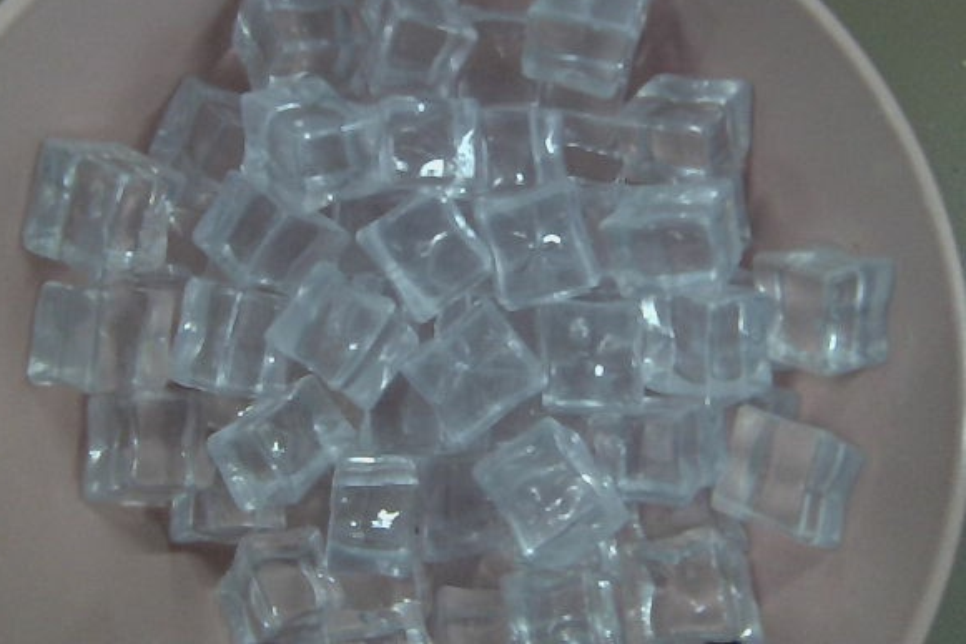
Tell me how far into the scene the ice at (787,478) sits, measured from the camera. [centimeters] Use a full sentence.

The estimated depth of the ice at (787,478) from the camera is 16.7cm.

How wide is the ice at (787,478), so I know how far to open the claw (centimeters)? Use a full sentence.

The estimated width of the ice at (787,478) is 2.6cm.

